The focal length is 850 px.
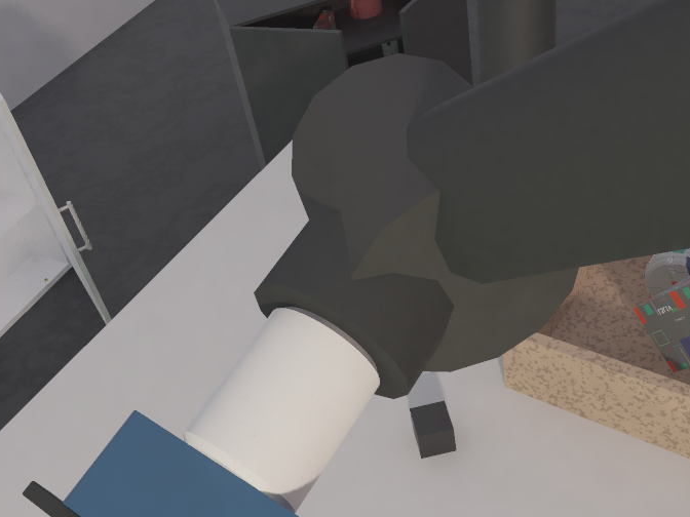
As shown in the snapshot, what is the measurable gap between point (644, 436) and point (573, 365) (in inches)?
3.35

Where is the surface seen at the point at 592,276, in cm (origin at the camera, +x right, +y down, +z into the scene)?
(25.4, 1.8, 87.3)

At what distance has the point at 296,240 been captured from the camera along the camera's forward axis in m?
0.317

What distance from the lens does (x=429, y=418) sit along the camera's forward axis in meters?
0.736

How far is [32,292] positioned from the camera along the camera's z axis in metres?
2.441

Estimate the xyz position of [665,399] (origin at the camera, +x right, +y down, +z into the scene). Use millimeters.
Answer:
(253, 111, 675)

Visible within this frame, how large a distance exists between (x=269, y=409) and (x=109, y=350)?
2.202 ft

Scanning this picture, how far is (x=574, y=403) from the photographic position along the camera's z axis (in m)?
0.745

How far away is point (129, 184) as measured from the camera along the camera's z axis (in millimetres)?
2823

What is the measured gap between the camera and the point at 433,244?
0.962 ft

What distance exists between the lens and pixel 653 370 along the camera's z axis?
0.772 meters

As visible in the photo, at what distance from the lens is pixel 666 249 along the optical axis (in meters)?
0.240

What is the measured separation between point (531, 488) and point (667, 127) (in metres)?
0.553

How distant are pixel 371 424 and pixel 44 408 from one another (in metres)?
0.343

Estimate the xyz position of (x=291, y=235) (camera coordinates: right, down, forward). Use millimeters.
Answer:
(-65, -28, 1010)

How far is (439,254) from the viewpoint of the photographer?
0.297 meters
